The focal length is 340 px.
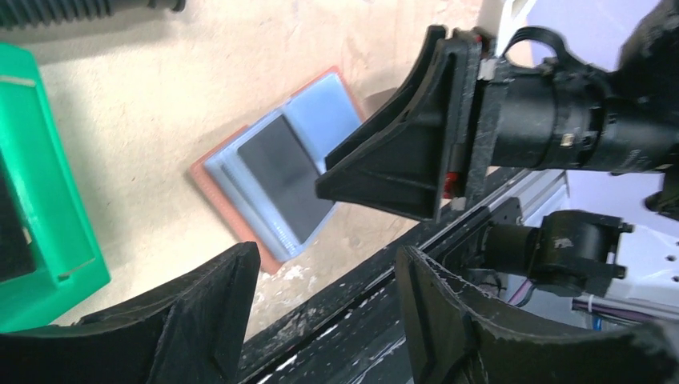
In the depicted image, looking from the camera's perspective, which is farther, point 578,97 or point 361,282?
point 361,282

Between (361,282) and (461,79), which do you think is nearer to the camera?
(461,79)

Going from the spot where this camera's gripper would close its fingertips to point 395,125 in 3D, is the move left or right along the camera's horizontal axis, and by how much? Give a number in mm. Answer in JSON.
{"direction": "right", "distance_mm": 36}

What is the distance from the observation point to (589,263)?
0.34m

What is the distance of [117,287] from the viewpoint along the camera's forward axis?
0.692 feet

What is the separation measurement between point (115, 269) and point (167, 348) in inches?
6.84

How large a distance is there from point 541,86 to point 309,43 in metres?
0.19

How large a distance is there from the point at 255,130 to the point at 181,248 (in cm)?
9.6

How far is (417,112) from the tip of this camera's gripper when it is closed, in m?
0.09

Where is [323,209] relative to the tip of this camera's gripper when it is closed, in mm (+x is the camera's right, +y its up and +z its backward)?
(-10, 13, -134)

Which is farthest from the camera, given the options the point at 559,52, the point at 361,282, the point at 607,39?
the point at 607,39

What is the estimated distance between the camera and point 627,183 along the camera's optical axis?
564 mm

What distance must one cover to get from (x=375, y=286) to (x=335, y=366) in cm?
8.4

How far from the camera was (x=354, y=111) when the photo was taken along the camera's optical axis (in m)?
0.30

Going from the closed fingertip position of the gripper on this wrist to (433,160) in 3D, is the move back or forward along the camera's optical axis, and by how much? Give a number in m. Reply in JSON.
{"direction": "forward", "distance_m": 0.047}

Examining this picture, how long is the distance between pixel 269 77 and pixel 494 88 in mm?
174

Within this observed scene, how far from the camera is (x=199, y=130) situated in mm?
240

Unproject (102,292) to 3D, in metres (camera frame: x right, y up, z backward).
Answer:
(-0.147, -0.059, -0.206)

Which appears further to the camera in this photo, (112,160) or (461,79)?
(112,160)

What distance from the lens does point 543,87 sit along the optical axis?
0.18 metres

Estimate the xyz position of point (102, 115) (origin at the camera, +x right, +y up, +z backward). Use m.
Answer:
(-0.146, 0.048, -0.204)

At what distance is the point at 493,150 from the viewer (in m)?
0.19

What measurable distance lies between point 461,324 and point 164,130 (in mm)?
222

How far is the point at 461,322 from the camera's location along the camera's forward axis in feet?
0.23

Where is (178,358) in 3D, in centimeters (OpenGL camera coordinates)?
(-3.7, -3.7, -7.6)

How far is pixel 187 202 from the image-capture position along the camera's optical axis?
0.24 meters

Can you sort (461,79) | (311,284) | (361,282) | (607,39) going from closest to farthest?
(461,79), (311,284), (361,282), (607,39)
